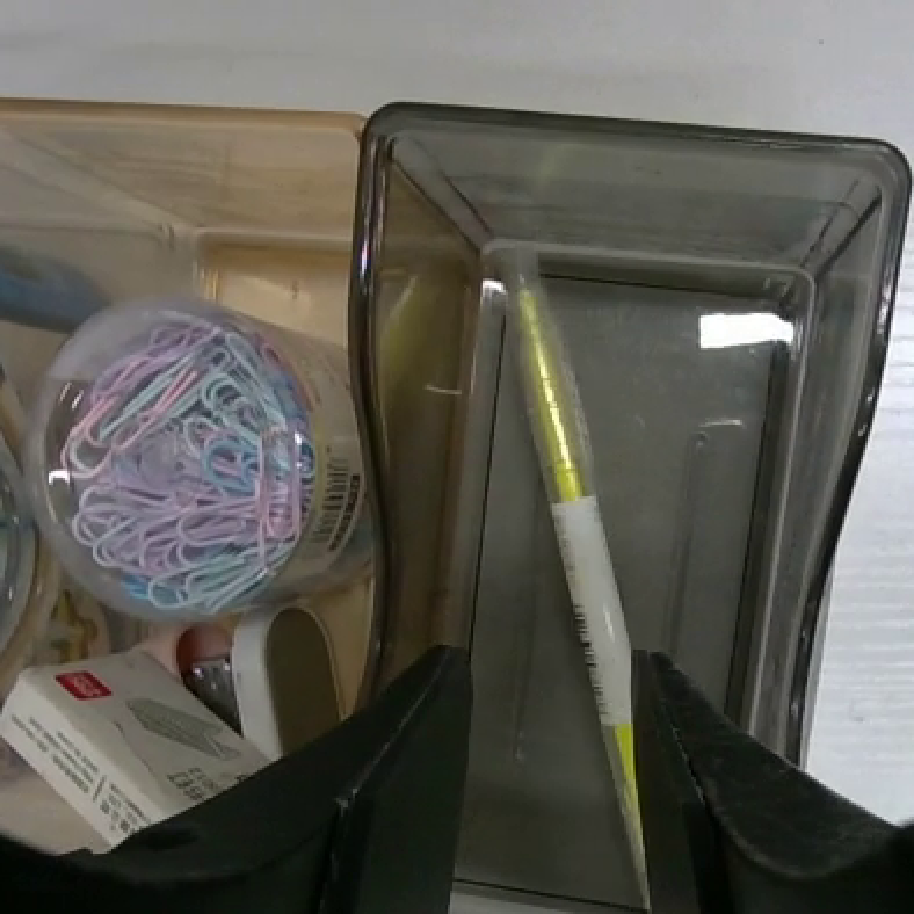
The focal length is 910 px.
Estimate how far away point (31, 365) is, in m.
0.17
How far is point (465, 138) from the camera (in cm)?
13.5
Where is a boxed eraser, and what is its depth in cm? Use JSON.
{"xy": [107, 729], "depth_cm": 17.1}
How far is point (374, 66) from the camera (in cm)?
20.4
